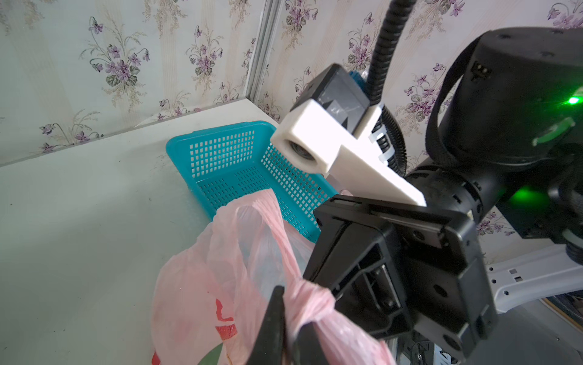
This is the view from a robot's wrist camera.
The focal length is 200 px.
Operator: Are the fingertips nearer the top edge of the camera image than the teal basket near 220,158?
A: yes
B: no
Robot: B
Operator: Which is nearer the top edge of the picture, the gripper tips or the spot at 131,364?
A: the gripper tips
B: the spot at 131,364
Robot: A
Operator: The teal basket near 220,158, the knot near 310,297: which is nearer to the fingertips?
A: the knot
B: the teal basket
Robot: A
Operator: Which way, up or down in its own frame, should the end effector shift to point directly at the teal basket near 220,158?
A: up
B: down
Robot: B
